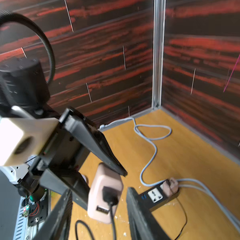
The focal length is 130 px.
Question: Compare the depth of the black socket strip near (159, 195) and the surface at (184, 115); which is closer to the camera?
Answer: The black socket strip near (159, 195).

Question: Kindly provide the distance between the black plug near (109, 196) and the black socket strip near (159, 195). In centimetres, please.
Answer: My estimate is 40.8 centimetres.

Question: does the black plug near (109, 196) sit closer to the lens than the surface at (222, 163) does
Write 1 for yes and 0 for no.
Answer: 1

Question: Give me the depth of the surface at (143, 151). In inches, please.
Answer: About 26.0 inches.

